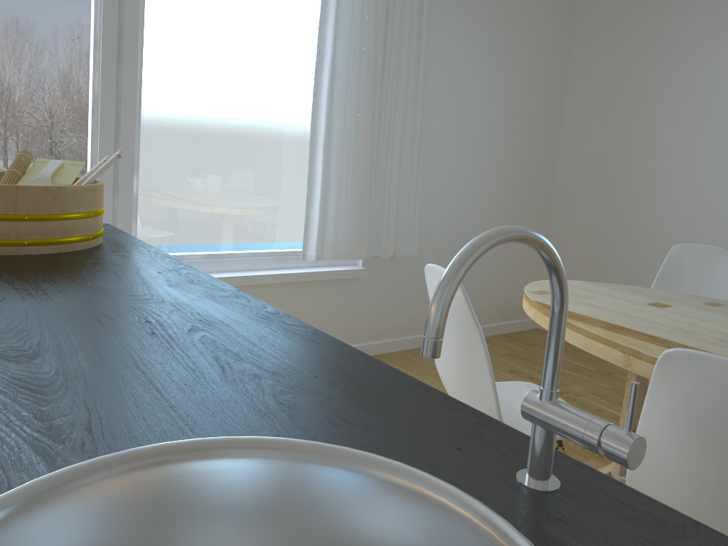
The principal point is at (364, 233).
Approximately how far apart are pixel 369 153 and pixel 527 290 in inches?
51.1

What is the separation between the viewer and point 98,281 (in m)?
1.08

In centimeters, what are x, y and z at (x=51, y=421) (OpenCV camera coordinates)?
(-27, 17, 55)

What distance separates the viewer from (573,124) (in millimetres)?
4451

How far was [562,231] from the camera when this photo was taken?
4533mm

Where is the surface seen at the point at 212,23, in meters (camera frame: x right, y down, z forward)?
(-0.72, -1.00, 2.98)

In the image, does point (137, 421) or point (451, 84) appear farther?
point (451, 84)

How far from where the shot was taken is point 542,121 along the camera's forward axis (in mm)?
4401

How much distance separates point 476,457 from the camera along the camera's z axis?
1.81ft

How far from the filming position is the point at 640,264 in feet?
13.4

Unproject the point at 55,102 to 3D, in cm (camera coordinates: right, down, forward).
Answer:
(-129, -55, 263)

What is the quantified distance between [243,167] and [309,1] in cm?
94

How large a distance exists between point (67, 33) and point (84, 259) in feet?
5.80

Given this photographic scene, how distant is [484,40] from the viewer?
12.9 ft

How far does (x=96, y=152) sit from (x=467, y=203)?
2.27 meters

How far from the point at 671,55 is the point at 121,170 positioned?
327 cm

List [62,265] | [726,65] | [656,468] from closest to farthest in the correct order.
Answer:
[62,265]
[656,468]
[726,65]

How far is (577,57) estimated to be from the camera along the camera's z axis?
4.42m

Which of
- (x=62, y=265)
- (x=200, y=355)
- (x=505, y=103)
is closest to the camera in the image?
(x=200, y=355)

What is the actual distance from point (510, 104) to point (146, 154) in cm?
240

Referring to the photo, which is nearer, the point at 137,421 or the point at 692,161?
the point at 137,421

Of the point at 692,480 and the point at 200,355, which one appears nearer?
the point at 200,355

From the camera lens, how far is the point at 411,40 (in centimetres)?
352
